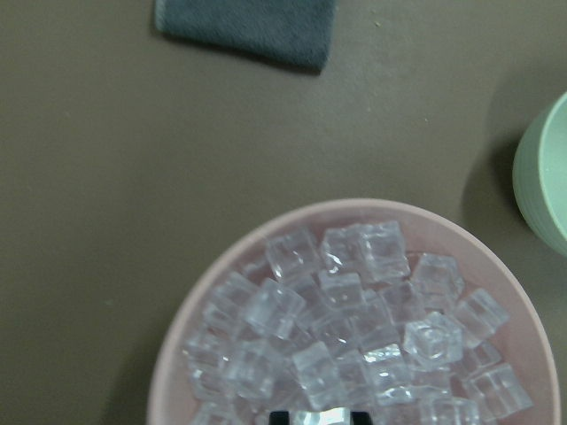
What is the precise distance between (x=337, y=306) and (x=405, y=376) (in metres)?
0.054

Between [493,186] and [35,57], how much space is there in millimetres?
342

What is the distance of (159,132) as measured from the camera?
28.0 cm

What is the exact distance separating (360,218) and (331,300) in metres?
0.051

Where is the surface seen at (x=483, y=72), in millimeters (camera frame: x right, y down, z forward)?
(160, -112, 329)

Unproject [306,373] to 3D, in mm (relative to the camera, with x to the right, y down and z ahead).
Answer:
(12, 88, 221)

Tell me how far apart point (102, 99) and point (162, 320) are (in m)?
0.153

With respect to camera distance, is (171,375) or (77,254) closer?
(171,375)

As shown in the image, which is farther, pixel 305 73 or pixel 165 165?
pixel 305 73

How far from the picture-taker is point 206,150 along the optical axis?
0.284 metres

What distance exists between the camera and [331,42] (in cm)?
30.8

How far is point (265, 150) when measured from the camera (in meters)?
0.292

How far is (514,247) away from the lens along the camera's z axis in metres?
0.319

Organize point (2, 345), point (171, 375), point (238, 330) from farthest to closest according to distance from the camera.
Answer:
point (2, 345) → point (238, 330) → point (171, 375)

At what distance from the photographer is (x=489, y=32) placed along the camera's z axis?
333mm

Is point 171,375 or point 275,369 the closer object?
point 171,375

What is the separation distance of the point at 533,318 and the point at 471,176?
140 millimetres

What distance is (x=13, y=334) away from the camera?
253mm

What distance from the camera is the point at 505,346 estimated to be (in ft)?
0.749

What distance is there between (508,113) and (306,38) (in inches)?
6.86

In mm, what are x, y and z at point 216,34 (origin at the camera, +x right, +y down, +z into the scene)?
(-47, -123, 285)

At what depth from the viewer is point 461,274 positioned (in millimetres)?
229

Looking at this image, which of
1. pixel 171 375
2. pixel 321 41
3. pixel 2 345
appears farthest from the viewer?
pixel 321 41
